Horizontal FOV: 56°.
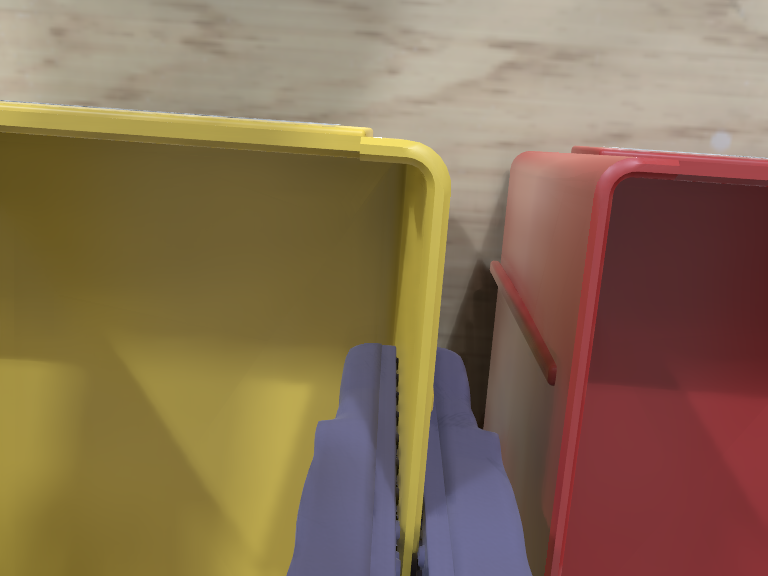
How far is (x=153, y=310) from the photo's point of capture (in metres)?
0.224

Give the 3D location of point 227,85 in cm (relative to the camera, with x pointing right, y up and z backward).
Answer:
(-5.0, 6.5, -23.1)

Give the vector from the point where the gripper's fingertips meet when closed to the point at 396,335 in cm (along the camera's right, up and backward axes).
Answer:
(-0.1, 0.8, -2.6)

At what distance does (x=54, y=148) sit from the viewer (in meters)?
0.213

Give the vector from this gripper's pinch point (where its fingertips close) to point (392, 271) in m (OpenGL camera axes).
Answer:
(-0.002, 0.026, -0.050)

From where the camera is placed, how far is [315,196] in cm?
21.4

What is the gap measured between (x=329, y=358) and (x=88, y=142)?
0.317 ft

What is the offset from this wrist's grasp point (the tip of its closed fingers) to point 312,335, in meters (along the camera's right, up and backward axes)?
(-0.027, 0.006, -0.057)

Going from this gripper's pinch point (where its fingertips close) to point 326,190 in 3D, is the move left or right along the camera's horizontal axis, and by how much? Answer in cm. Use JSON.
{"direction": "left", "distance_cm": 2.1}

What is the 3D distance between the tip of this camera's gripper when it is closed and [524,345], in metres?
0.030

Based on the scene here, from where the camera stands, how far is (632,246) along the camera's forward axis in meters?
0.233

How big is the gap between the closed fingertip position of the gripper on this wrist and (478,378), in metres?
0.087

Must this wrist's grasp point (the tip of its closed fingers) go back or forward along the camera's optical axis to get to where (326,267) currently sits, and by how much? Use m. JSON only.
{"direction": "forward", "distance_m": 0.052}

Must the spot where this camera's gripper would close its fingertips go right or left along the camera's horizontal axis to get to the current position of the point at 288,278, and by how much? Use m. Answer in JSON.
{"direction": "left", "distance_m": 0.034}

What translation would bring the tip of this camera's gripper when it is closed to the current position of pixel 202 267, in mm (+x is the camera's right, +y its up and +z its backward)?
(-60, 27, -53)

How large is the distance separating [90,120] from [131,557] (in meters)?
0.160

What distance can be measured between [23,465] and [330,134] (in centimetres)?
16.8

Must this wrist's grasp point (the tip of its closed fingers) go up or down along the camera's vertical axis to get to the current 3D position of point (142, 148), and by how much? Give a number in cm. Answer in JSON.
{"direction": "up", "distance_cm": 6.2}

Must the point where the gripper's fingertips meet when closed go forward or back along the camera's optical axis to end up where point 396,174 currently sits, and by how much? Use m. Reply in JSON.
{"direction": "forward", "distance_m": 0.044}

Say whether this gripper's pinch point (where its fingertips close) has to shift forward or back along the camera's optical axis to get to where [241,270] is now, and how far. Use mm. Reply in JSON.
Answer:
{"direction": "forward", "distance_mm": 53}
